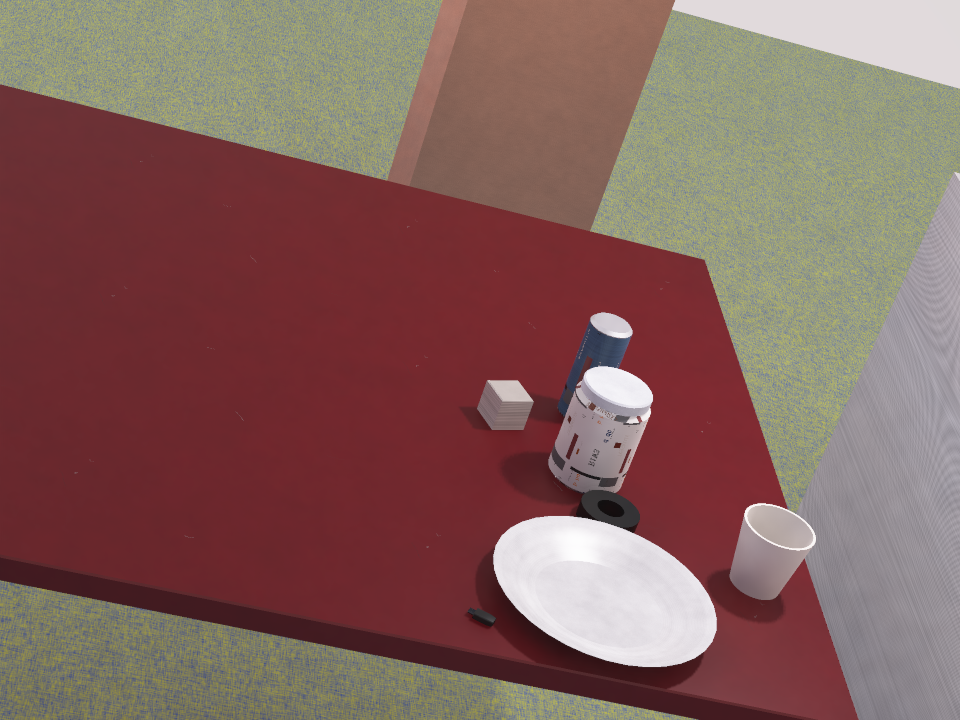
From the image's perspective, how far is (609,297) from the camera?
8.875 ft

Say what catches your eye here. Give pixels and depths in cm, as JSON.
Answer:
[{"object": "cup", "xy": [769, 550], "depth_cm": 213.0}, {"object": "plate", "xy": [605, 591], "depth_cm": 208.9}]

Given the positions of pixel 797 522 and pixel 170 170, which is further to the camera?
pixel 170 170

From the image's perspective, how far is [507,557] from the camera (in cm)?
206.3

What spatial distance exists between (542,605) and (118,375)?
53.8 centimetres

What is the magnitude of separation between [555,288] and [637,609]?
70.3 centimetres

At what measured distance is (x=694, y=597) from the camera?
210.3cm

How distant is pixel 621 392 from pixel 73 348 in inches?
24.14

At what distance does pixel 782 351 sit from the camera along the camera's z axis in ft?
15.158

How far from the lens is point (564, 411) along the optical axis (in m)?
2.378

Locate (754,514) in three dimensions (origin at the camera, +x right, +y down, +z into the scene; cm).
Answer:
(30.5, 17.2, 218.7)

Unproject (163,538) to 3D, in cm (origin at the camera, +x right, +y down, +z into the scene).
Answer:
(-31.3, 17.6, 194.5)

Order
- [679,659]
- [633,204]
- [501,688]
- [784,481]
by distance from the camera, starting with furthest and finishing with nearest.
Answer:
[633,204] > [784,481] > [501,688] > [679,659]

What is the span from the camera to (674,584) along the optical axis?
2.120 metres

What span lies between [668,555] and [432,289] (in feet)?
1.917

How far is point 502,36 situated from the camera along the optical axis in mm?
3797

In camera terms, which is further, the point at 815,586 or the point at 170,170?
the point at 815,586

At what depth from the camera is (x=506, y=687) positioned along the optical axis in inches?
127.37
